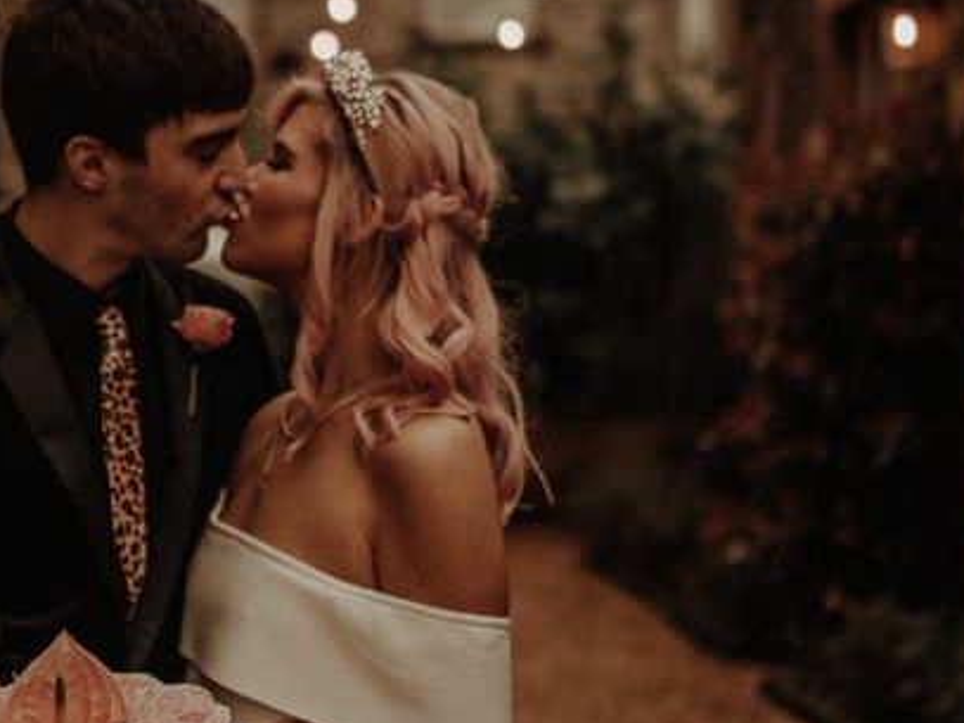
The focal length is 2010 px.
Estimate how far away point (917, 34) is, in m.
8.570
